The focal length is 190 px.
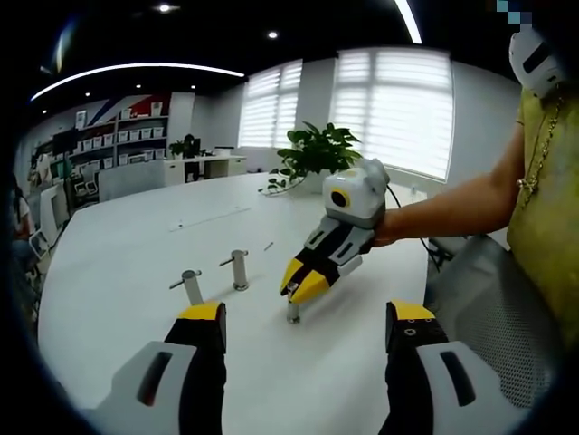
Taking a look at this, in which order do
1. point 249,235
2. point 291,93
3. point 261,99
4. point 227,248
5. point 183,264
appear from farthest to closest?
point 261,99
point 291,93
point 249,235
point 227,248
point 183,264

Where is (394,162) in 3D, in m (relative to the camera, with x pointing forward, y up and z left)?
(2.114, 0.725, -1.137)

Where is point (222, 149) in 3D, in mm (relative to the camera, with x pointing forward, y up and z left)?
(3416, 1447, 1639)

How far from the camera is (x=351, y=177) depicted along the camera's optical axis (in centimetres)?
21.9

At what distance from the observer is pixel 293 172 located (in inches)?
34.15

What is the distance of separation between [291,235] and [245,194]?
42.1 cm

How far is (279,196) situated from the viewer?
2.731 ft

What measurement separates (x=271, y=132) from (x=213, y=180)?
106.08 inches

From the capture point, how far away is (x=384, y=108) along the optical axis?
1.985m

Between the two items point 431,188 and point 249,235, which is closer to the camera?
point 249,235

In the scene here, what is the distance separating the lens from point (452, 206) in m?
0.232

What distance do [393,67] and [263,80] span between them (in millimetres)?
2677

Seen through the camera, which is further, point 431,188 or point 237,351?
point 431,188

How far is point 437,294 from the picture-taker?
285mm

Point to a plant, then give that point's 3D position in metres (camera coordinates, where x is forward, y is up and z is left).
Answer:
[312, 150], at (0.843, 0.324, -0.042)

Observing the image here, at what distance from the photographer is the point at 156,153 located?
3566 millimetres

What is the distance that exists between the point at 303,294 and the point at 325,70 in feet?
10.547

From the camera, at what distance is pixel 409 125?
1864 millimetres
